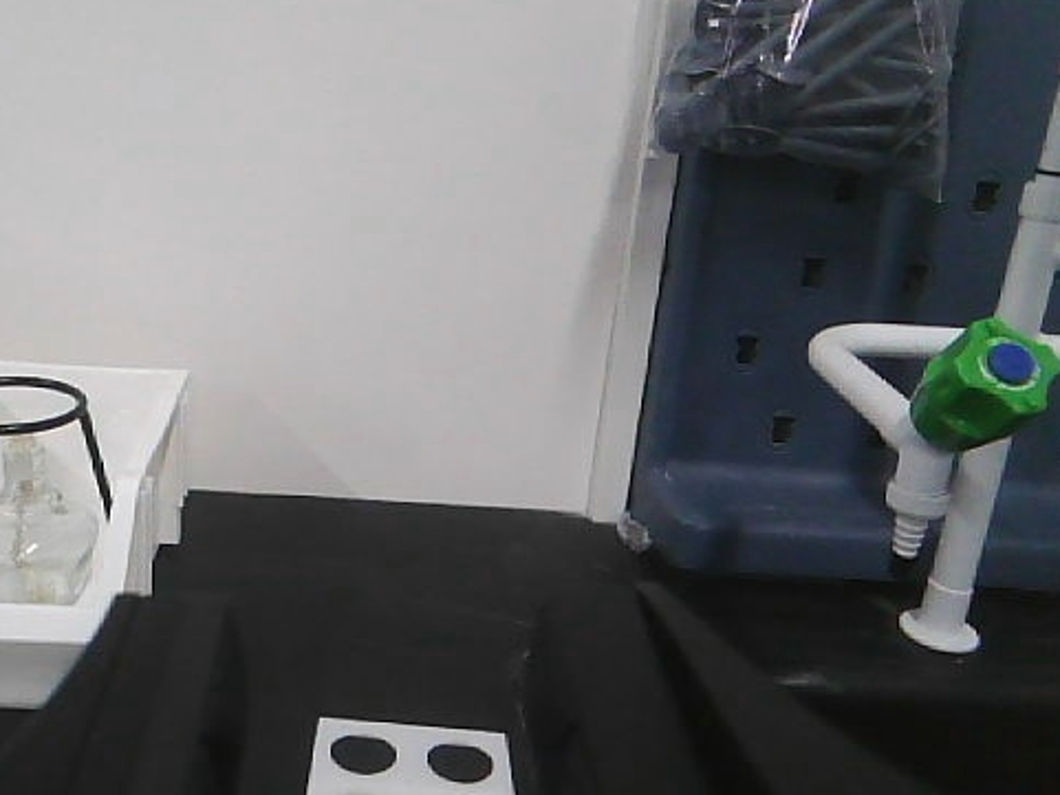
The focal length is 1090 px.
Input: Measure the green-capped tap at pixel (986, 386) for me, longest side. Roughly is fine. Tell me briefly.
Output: Best guess, 6 centimetres.
